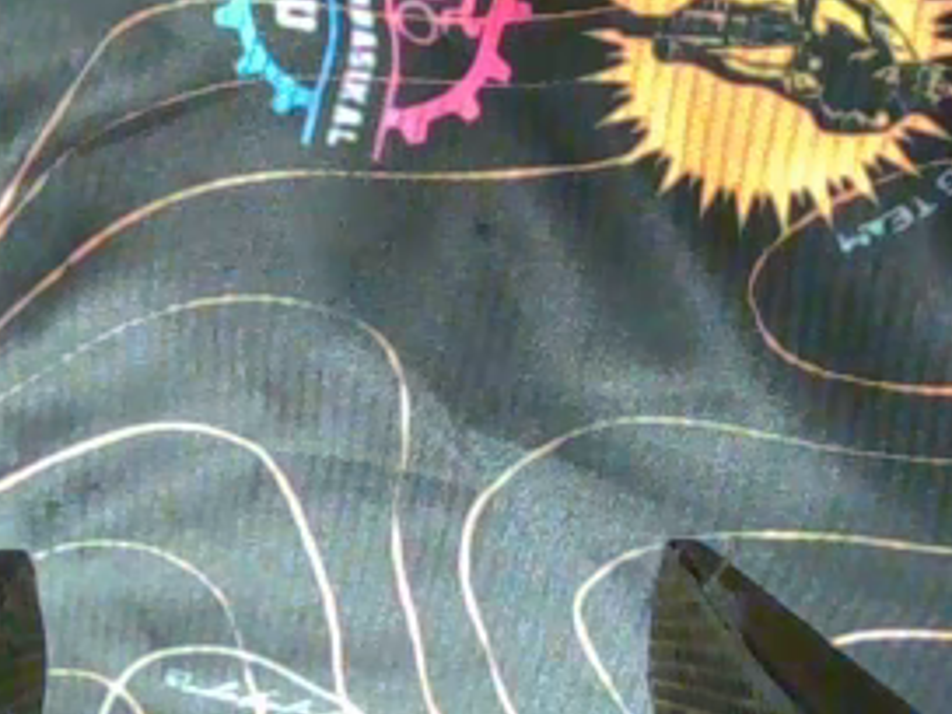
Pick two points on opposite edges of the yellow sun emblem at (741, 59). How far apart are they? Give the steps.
Physical size ≈ 3.5 cm
Edge pixels: (612, 27), (938, 108)
Size in the image = √((938 − 612)² + (108 − 27)²) = 336 px
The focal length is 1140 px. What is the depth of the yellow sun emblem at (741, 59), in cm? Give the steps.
Distance = focal length × physical size / size in the image = 1140 × 3.5 / 336 = 11.9 cm
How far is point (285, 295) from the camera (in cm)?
14.2
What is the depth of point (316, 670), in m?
0.164
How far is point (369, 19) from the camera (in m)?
0.140
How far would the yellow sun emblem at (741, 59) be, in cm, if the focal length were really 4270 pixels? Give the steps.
Distance = focal length × physical size / size in the image = 4270 × 3.5 / 336 = 44.5 cm
